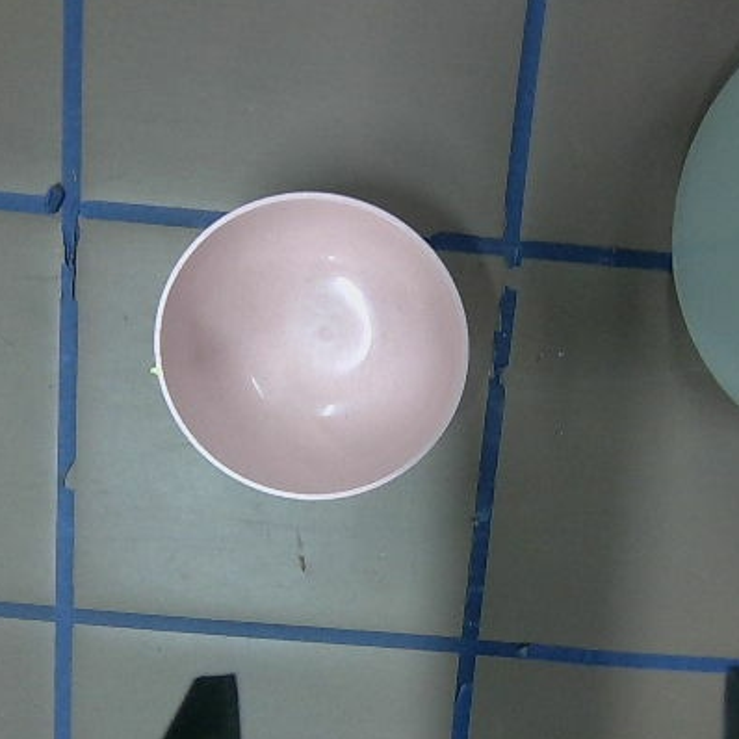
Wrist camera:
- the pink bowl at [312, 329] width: 0.15 m
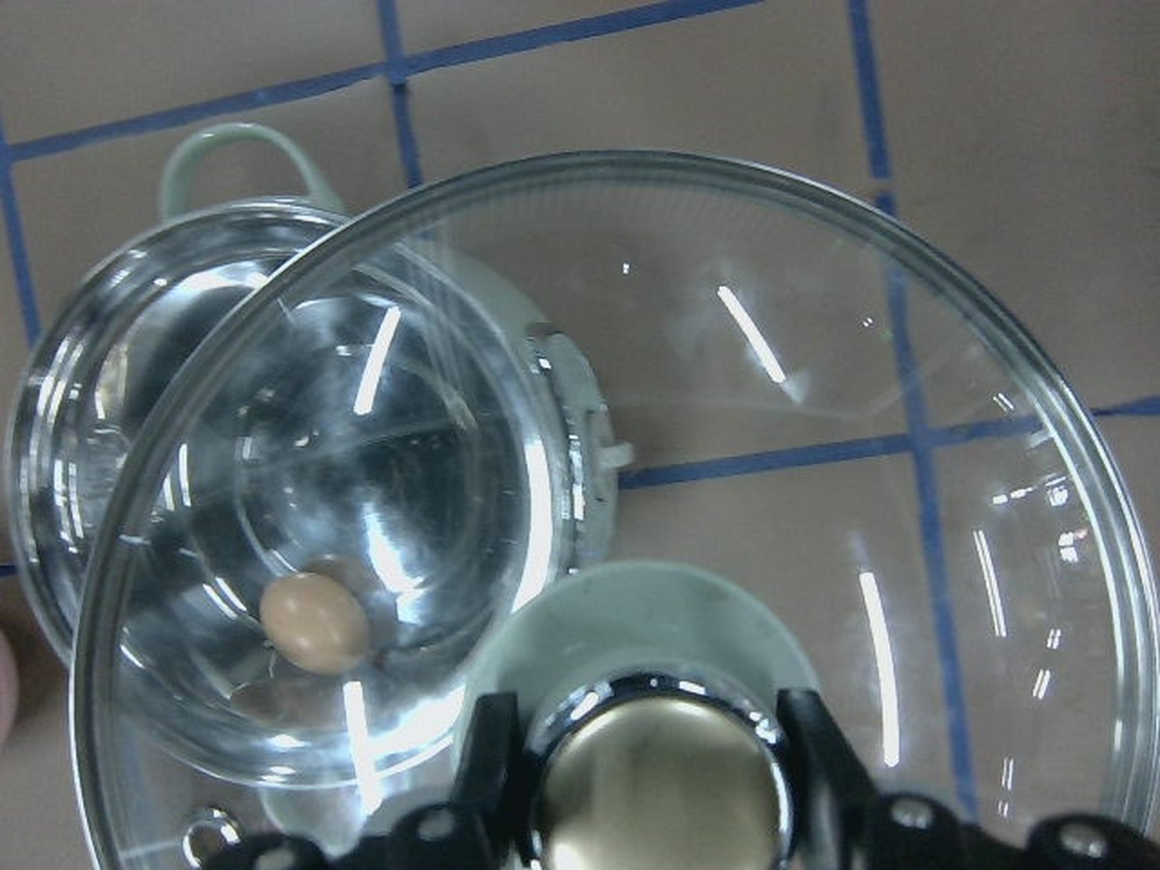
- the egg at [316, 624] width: 0.04 m
